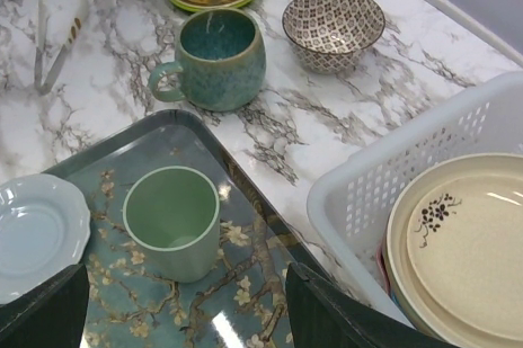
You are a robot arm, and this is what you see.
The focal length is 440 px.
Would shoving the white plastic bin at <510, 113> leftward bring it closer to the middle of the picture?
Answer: Yes
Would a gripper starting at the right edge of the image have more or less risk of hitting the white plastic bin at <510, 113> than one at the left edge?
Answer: More
